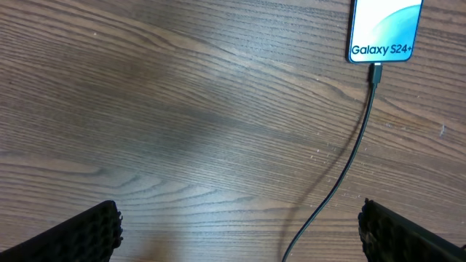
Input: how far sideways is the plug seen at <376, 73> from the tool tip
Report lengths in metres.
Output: 0.160 right
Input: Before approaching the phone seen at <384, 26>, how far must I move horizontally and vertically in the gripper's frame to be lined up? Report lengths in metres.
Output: 0.160 right and 0.063 up
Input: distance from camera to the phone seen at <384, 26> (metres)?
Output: 0.247
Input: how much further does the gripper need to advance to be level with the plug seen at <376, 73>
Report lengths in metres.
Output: 0.195
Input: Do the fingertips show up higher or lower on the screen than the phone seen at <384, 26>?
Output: lower
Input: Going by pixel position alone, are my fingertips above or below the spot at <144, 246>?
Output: above
